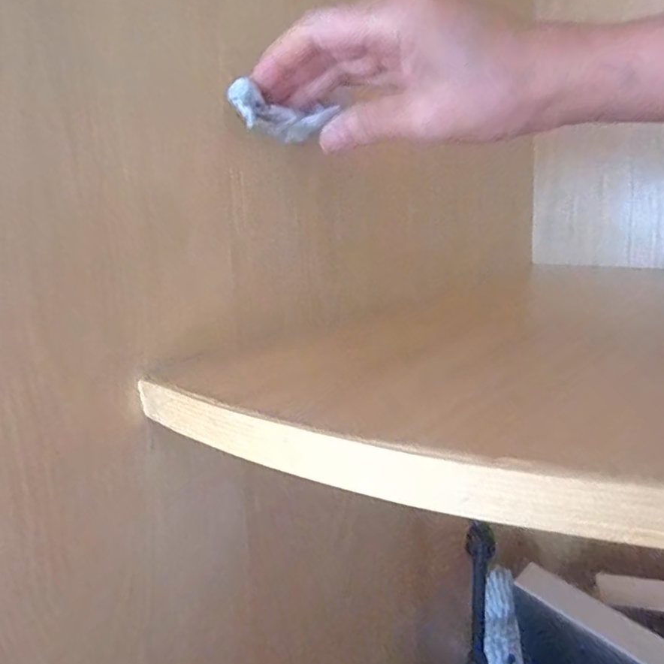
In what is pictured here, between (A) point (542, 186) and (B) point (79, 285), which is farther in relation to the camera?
(A) point (542, 186)

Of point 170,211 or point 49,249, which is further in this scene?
point 170,211

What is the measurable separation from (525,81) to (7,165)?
0.231 metres

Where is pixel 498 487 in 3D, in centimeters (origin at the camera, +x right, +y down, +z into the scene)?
(5.4, 5.0, 16.9)

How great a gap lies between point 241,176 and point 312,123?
51 mm

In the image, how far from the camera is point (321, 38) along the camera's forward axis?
0.237 meters

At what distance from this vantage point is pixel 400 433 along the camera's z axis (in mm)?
428

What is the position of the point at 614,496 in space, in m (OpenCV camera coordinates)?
(0.085, 0.049, 0.158)

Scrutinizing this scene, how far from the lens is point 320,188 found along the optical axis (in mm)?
341

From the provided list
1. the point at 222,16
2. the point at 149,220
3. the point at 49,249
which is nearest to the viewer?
the point at 49,249

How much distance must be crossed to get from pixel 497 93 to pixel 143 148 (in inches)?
6.96

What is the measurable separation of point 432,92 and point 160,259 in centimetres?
16.5

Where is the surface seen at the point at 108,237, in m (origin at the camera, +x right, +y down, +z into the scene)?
(-0.115, -0.049, 0.263)

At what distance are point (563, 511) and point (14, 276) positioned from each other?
0.241 m

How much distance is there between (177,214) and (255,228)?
4.6cm

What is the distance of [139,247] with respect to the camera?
273 millimetres

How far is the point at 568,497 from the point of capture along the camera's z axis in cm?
16.2

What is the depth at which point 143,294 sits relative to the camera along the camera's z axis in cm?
27.7

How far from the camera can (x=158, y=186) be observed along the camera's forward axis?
272 mm

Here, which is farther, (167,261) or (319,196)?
(319,196)

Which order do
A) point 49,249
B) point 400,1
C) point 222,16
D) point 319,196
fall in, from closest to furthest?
point 400,1 → point 49,249 → point 319,196 → point 222,16

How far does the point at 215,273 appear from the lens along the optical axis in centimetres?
29.6

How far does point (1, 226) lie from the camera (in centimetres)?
22.9
